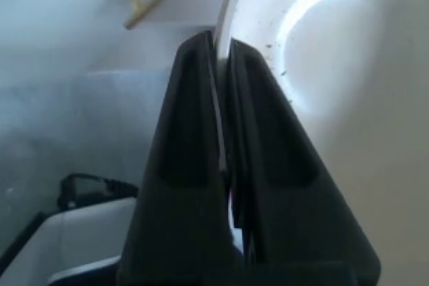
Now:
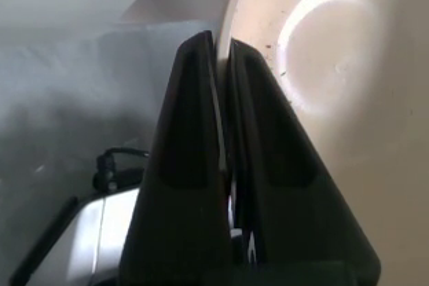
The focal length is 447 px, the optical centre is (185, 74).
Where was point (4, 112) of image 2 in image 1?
out of view
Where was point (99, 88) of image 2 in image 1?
[69, 122]
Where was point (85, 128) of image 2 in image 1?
[56, 156]
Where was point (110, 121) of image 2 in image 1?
[77, 151]
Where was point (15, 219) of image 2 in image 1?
out of view
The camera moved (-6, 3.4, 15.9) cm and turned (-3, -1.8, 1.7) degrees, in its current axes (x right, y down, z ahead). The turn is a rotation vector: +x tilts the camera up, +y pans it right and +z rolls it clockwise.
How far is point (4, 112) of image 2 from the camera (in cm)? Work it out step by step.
Same point in image 1: out of view, so can't triangulate
Depth ~ 72.2 cm
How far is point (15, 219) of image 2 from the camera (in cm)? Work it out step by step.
Same point in image 1: out of view, so can't triangulate
Depth ~ 71.8 cm
